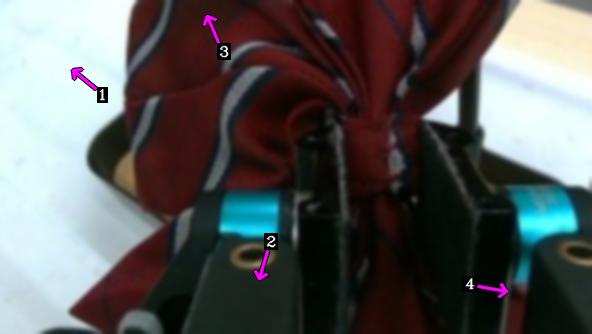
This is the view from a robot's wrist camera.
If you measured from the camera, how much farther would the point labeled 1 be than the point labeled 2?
27.0 cm.
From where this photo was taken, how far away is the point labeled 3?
13.1 cm.
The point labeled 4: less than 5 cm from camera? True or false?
False.
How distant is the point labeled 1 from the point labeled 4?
31.6 cm.
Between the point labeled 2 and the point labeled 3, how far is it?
8.4 cm.
